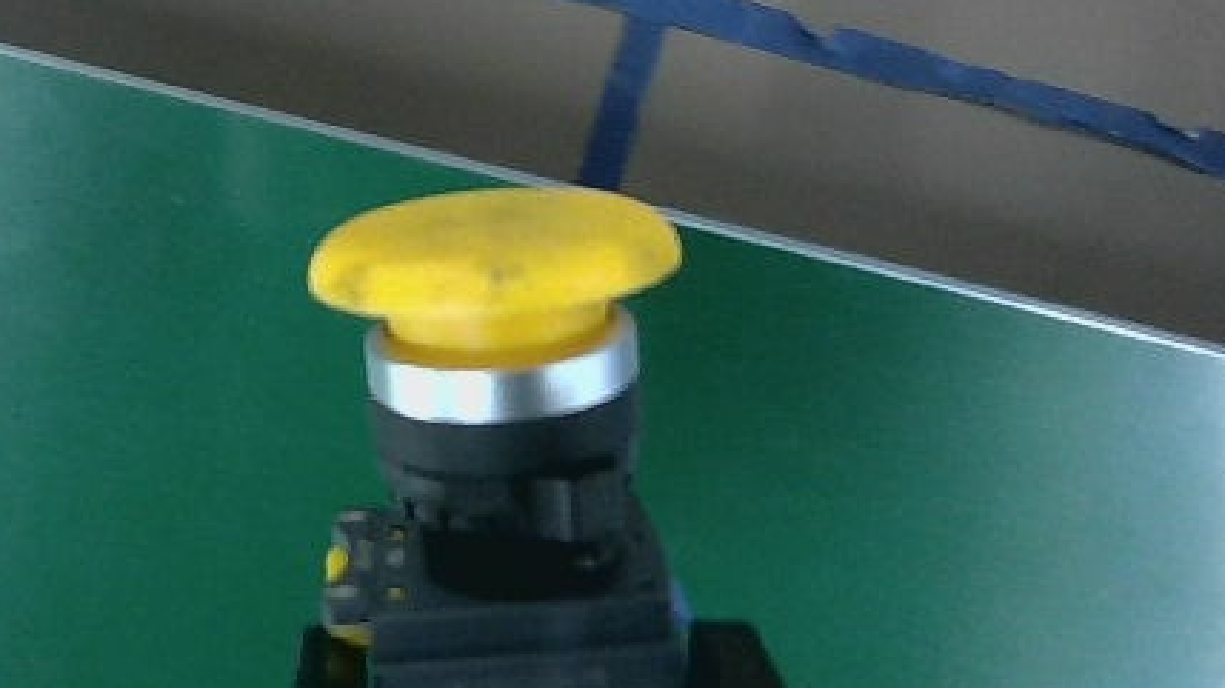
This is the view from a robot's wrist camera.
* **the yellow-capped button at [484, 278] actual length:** 0.04 m
